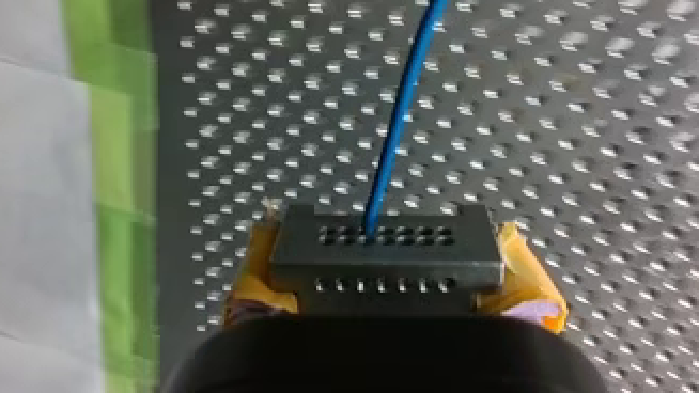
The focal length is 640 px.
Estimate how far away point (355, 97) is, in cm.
32.8
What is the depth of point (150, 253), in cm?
41.2
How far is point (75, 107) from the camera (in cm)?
37.3
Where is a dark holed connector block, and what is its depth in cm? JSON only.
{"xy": [415, 270], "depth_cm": 11.4}
